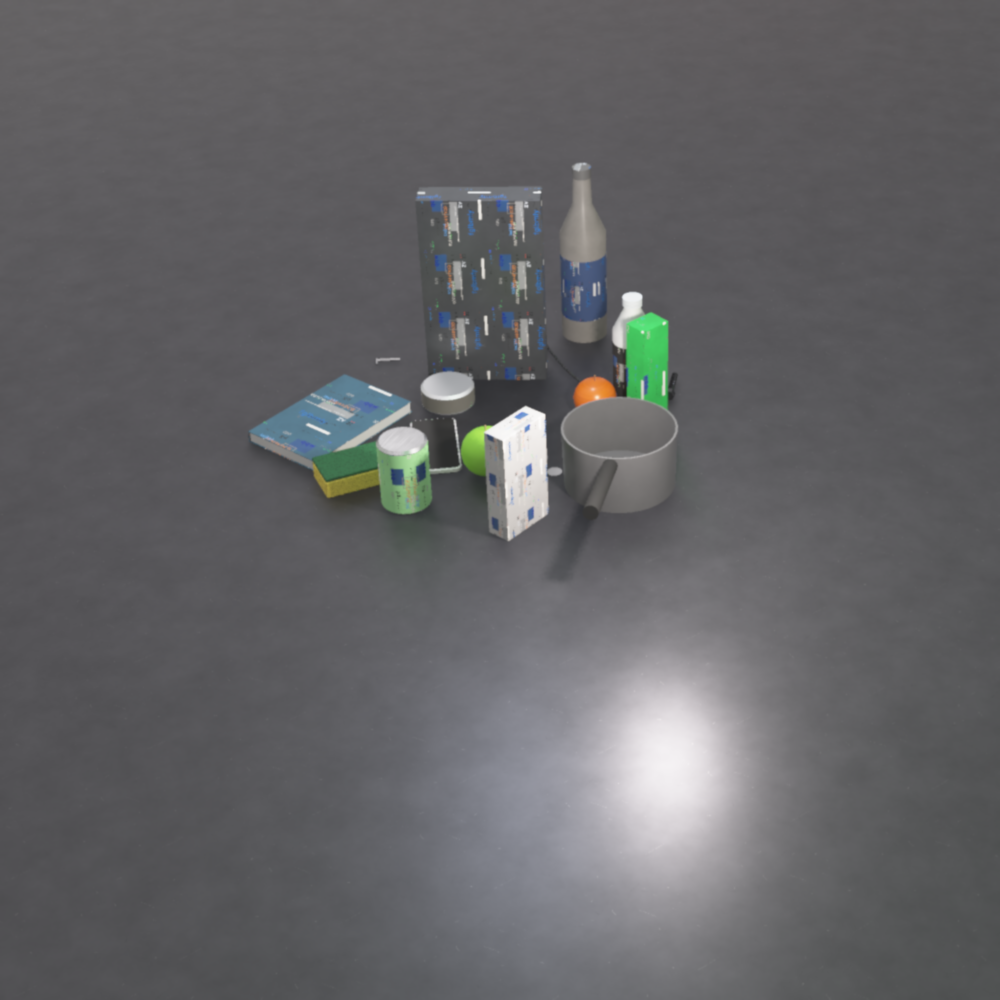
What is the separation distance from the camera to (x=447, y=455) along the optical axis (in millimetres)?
2773

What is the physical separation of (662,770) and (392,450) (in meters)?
0.669

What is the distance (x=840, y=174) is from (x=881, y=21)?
2.845ft

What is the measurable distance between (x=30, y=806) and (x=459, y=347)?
3.585 feet

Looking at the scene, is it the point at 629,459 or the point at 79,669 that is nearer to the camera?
the point at 79,669

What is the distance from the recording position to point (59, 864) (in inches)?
82.82

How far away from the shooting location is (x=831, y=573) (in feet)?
8.196

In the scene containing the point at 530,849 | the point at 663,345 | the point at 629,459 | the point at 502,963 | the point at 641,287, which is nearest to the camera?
the point at 502,963

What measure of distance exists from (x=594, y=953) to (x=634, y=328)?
1.073 meters

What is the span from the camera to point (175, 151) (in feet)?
12.474

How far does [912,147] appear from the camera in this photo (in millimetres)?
3655

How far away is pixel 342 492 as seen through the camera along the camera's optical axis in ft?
8.883

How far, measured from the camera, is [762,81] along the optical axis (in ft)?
13.053

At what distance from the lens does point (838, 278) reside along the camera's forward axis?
320.8 centimetres

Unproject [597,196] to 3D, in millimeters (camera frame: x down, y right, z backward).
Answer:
(-588, 189, -3530)

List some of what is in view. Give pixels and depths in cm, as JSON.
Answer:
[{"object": "phone", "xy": [441, 444], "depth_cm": 279.9}, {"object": "sponge", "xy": [347, 470], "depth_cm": 270.3}]

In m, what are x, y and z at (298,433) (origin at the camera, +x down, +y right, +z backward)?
(-0.103, -0.312, -2.824)

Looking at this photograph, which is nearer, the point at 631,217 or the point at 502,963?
the point at 502,963
